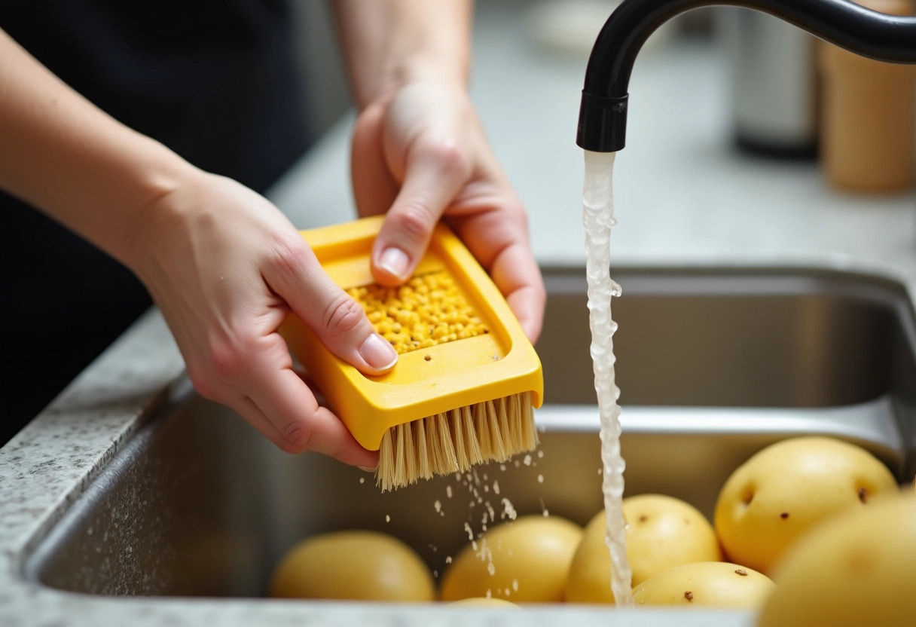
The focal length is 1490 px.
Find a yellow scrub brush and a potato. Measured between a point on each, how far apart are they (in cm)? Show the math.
Yellow scrub brush: at (435, 365), depth ~ 61.0 cm
Potato: at (793, 496), depth ~ 62.9 cm
Offset across the image ~ 16.0 cm
Depth offset = 62.9 - 61.0 = 1.9 cm
Distance = sqrt(offset across the image**2 + depth offset**2) = sqrt(16.0**2 + 1.9**2) = 16.1 cm
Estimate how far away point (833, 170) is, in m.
0.90
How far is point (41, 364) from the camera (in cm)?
83.1
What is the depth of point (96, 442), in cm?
63.4
